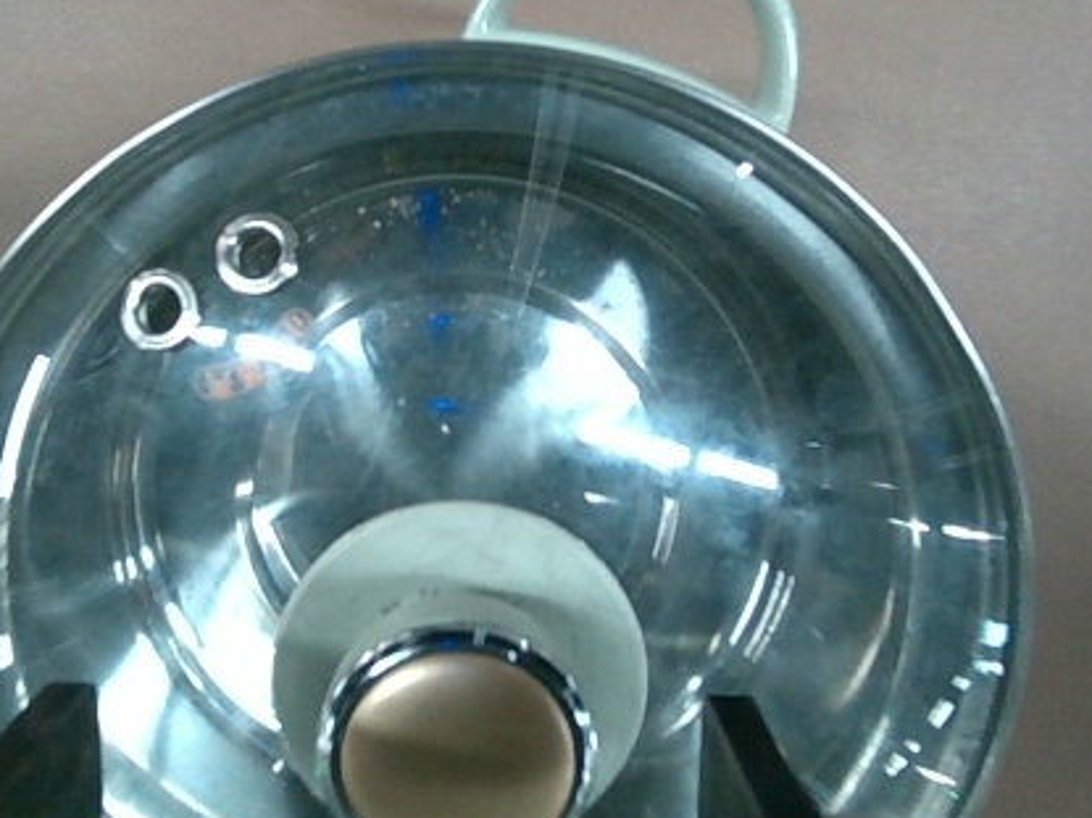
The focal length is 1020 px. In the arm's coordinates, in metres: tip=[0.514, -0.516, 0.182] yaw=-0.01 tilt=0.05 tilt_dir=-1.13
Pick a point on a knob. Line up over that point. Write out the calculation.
Knob: at (459, 756)
Spot straight below the gripper: (402, 746)
Error right in the picture ≈ 0.010 m
Error up in the picture ≈ 0.000 m
Picture right, in the arm's axes = (cos(yaw), sin(yaw)) = (cos(-0.01), sin(-0.01)) = (1.000, -0.010)
Picture up, in the arm's axes = (-sin(yaw), cos(yaw)) = (0.010, 1.000)
Move = error right × picture right + error up × picture up = 0.010 × (1.000, -0.010) + 0.000 × (0.010, 1.000) = (0.010, 0.000) m
Goal = tip + move = (0.514, -0.516) + (0.010, 0.000) = (0.524, -0.516) m
Length of the move = √(0.010² + 0.000²) = 0.010 m
Lined up to begin with (within 0.02 m)? 0.010 < 0.02, so yes
